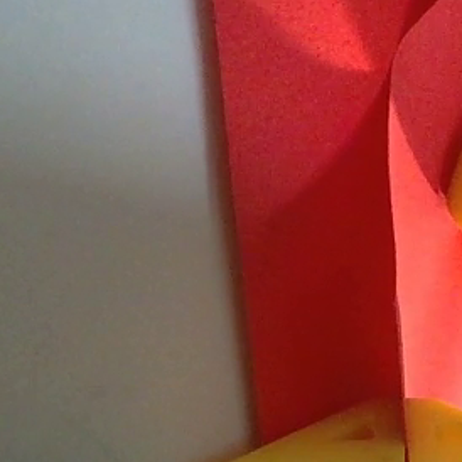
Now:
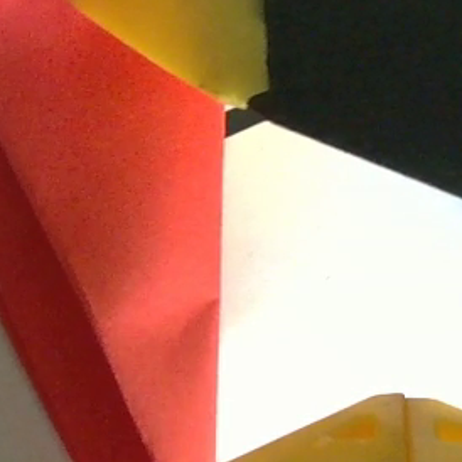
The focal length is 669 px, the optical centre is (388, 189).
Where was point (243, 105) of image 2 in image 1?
moved
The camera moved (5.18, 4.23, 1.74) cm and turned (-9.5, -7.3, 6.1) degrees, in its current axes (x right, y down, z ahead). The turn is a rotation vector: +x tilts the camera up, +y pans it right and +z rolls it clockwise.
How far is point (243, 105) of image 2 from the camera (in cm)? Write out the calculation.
Match in image 1: it moved, so can't triangulate
Depth ≈ 6.5 cm
